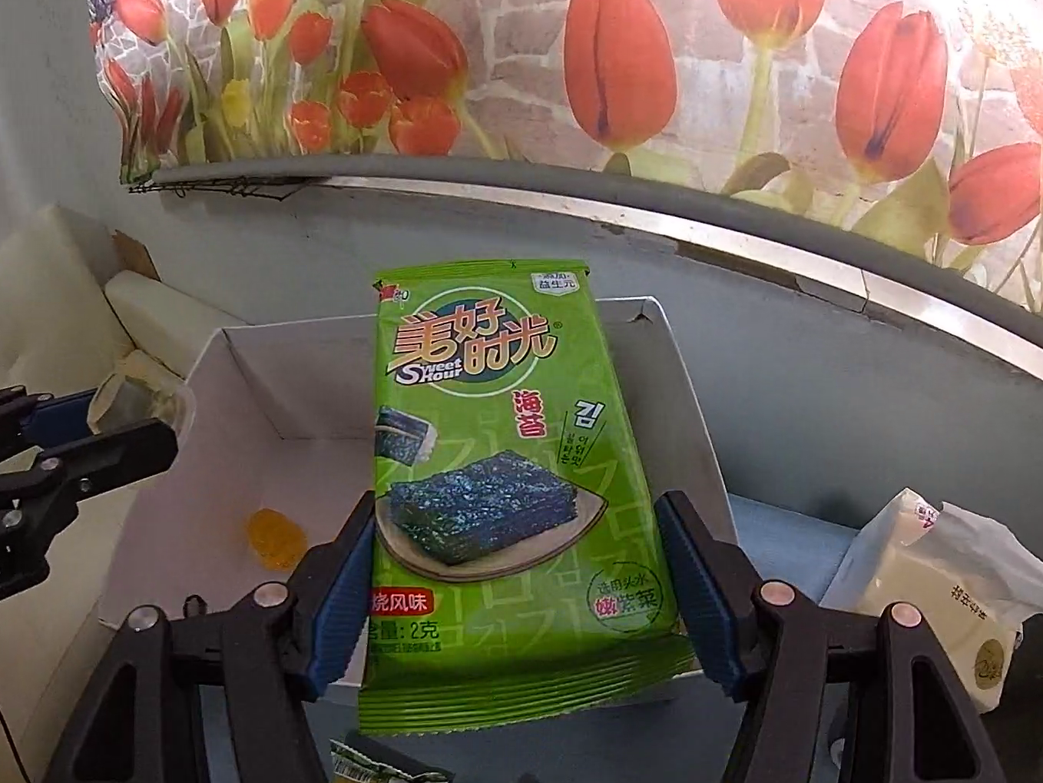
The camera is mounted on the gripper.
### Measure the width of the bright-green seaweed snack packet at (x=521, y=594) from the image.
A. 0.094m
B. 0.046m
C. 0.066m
C.

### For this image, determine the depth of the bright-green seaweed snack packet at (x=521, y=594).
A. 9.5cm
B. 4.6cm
A.

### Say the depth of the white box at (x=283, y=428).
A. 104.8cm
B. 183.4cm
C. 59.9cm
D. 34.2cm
D.

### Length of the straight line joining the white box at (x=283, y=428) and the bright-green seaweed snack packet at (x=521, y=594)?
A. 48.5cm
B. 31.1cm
B.

